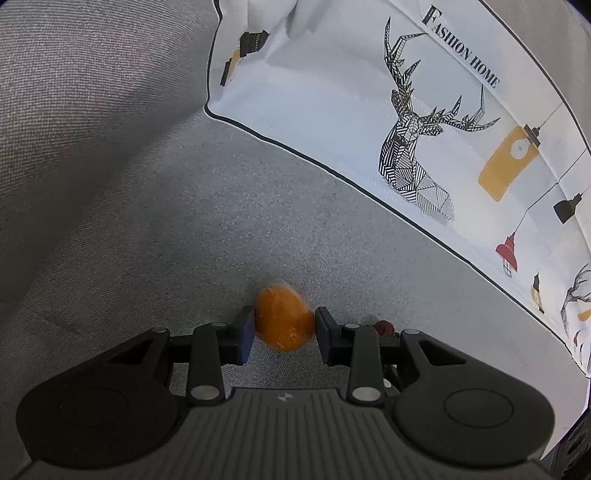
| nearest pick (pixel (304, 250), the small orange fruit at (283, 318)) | The small orange fruit at (283, 318) |
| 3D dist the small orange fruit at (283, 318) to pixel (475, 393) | 10.5 centimeters |
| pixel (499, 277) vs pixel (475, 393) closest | Pixel (475, 393) |
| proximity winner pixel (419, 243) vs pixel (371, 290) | Pixel (371, 290) |
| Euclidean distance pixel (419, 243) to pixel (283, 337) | 18.7 centimeters |
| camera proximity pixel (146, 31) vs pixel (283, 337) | Pixel (146, 31) |
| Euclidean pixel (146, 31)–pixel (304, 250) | 17.7 centimeters |
